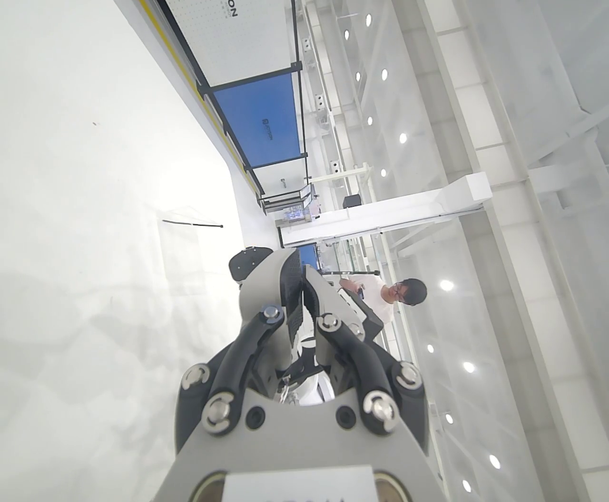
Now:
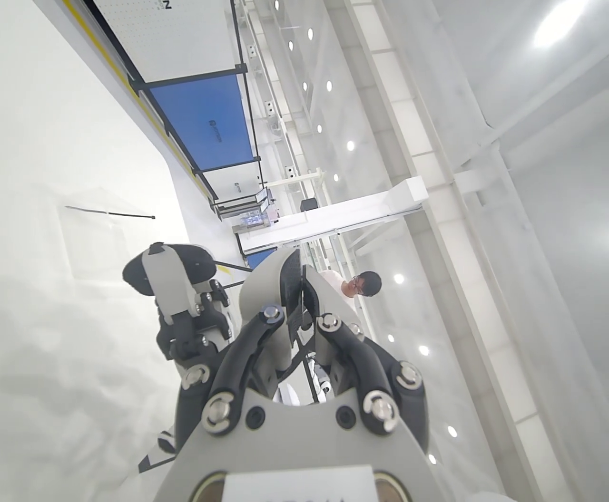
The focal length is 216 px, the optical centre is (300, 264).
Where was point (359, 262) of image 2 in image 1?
[401, 263]
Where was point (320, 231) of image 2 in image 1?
[361, 229]
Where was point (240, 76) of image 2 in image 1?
[294, 73]
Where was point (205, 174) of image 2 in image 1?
[255, 170]
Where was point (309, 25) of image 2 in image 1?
[368, 11]
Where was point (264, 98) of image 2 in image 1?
[315, 91]
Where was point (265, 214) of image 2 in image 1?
[307, 210]
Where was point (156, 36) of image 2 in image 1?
[219, 40]
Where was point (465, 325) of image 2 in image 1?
[522, 344]
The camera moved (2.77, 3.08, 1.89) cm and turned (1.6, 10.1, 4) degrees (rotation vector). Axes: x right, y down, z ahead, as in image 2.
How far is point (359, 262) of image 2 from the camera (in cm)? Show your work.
In image 1: (401, 263)
Lens distortion: small
With the camera's turn undone = (401, 263) rotated by (-1.6, -10.1, -4) degrees = (358, 264)
Disparity in y = 264 - 262 = 2 px, too small to triangulate
Depth by eye ≈ 480.3 cm
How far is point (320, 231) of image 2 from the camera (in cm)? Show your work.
In image 1: (361, 229)
Lens distortion: small
With the camera's turn undone = (361, 229) rotated by (-1.6, -10.1, -4) degrees = (319, 233)
Disparity in y = 233 - 231 = 2 px, too small to triangulate
Depth by eye ≈ 355.3 cm
